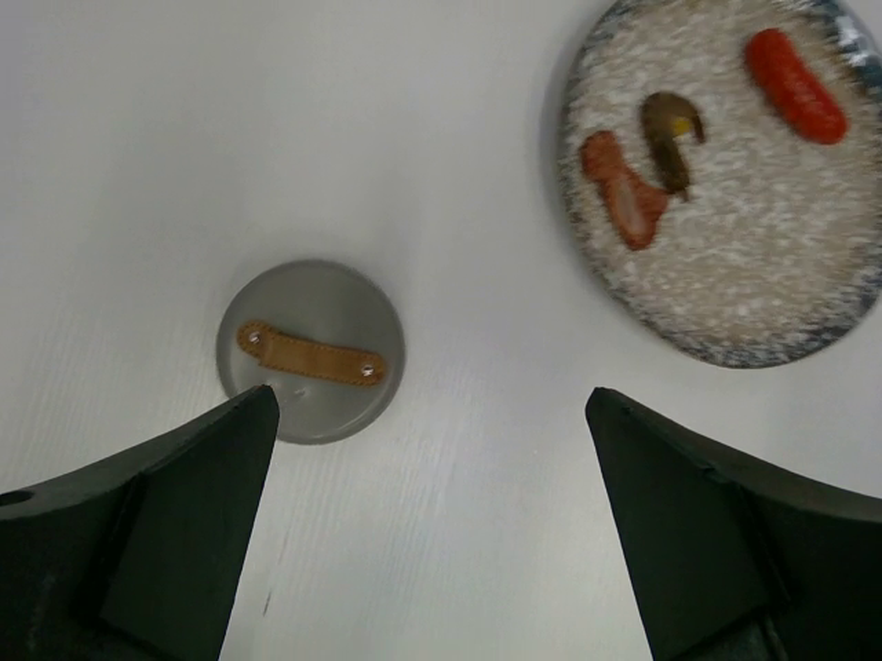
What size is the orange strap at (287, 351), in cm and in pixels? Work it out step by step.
Real size ≈ 8.1 cm
Edges: (237, 337), (382, 377)
Size in pixels = √((382 − 237)² + (377 − 337)²) = 150 px
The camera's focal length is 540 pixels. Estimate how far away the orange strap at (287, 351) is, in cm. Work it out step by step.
Depth = focal length × real size / size in pixels = 540 × 8.1 / 150 = 29.2 cm
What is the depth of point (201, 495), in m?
0.104
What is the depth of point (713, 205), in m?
0.367
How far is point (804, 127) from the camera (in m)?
0.365
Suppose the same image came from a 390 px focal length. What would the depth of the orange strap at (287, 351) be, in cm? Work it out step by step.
Depth = focal length × real size / size in pixels = 390 × 8.1 / 150 = 21.1 cm
